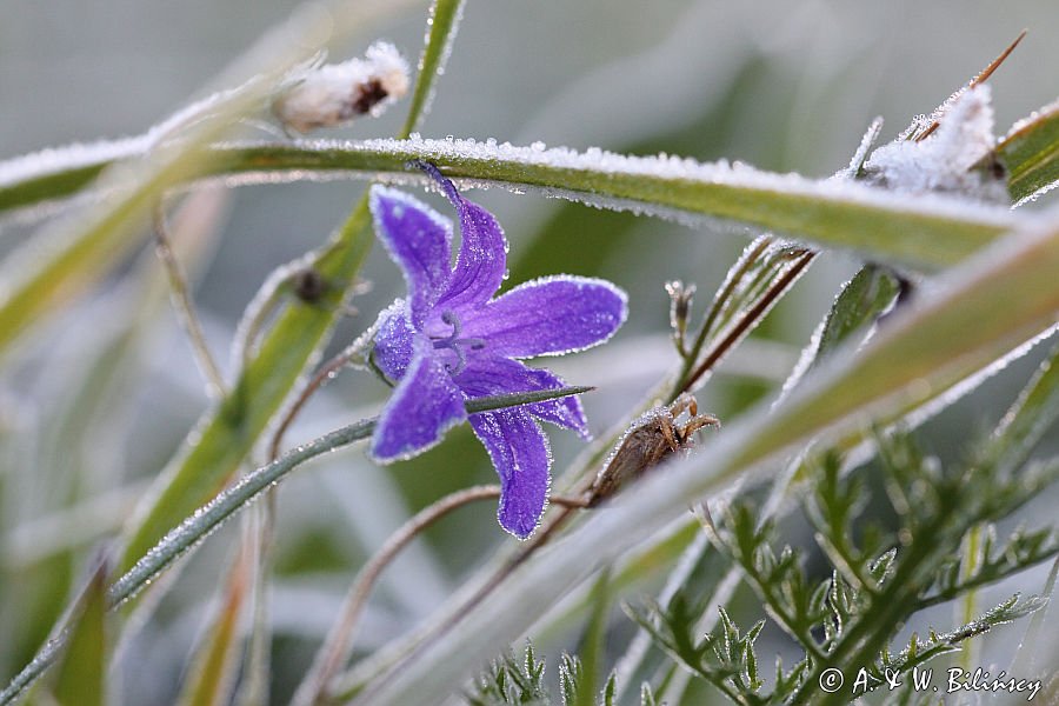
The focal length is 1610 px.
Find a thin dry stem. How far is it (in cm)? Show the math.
Pixel: (185, 305)
Endpoints: (154, 211), (218, 397)
Size in pixels = √((218 - 154)² + (397 - 211)²) = 197 px
Physical size ≈ 1.8 cm
Distance from the camera = focal length · physical size / size in pixels = 1610 · 1.8 / 197 = 14.7 cm
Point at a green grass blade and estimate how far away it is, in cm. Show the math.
Pixel: (668, 193)
Endpoints: (221, 146), (1010, 228)
Size in pixels = √((1010 - 221)² + (228 - 146)²) = 793 px
Physical size ≈ 5.7 cm
Distance from the camera = focal length · physical size / size in pixels = 1610 · 5.7 / 793 = 11.6 cm
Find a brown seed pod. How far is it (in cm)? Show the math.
Pixel: (650, 446)
Endpoints: (587, 501), (698, 406)
Size in pixels = √((698 - 587)² + (501 - 406)²) = 146 px
Physical size ≈ 1.1 cm
Distance from the camera = focal length · physical size / size in pixels = 1610 · 1.1 / 146 = 12.1 cm
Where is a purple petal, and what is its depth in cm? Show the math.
Pixel: (548, 317)
Endpoints: (464, 331), (625, 304)
Size in pixels = √((625 - 464)² + (331 - 304)²) = 163 px
Physical size ≈ 1.3 cm
Distance from the camera = focal length · physical size / size in pixels = 1610 · 1.3 / 163 = 12.8 cm
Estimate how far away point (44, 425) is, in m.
0.20
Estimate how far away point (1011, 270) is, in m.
0.10
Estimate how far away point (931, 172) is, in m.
0.12
